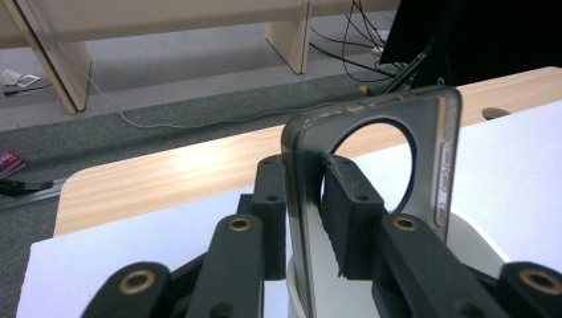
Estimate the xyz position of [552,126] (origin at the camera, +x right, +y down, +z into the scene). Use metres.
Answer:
(0.341, -0.041, 0.359)

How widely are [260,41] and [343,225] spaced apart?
2.212m

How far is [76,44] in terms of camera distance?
155.7 cm

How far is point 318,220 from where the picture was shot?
0.092m

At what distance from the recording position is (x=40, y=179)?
1.137 metres

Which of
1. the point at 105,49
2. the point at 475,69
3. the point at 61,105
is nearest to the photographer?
the point at 475,69

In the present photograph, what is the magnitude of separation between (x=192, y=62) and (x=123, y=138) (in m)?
0.761

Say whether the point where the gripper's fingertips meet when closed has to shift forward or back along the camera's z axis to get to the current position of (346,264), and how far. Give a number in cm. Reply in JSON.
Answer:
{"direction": "back", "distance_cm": 3.6}

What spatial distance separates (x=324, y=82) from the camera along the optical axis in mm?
1729

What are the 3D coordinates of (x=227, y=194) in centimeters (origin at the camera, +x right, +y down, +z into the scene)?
(-4.9, 3.2, 26.3)

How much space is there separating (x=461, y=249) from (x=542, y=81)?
0.520m

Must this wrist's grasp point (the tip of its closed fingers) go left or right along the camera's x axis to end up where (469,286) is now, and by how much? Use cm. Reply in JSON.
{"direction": "right", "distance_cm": 2.4}

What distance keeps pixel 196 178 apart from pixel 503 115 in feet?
1.391

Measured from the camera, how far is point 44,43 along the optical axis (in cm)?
118.4

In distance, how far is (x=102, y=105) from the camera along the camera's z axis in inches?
58.64

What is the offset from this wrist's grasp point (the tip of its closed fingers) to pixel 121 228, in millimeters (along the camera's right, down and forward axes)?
(-142, 50, 123)

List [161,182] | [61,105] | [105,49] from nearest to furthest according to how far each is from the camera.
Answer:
[161,182], [61,105], [105,49]

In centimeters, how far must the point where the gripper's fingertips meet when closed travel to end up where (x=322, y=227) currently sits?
2.5

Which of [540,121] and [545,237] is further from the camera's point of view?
[540,121]

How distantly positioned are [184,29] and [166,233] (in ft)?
4.581

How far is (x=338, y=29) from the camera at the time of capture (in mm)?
2203

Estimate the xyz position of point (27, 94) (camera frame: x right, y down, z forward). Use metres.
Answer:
(-1.357, -0.347, 1.528)

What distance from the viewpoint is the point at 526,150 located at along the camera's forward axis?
0.326m

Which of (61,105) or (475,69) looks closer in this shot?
(475,69)

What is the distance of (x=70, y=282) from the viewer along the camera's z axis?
204mm

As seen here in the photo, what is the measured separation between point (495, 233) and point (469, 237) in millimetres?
146

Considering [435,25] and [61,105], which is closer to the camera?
[435,25]
